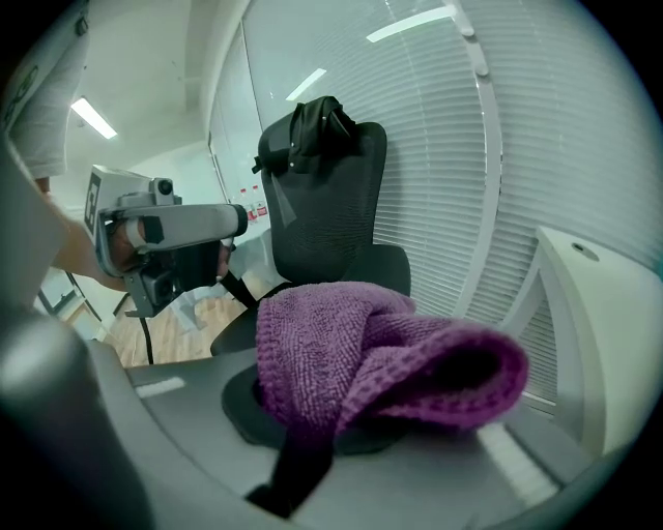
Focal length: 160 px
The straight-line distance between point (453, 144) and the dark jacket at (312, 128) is 14.9 inches.
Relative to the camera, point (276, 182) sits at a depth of 23.9 inches.
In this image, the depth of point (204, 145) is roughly 99.5 inches.
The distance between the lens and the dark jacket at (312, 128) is 14.4 inches.
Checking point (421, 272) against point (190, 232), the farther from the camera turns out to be point (421, 272).
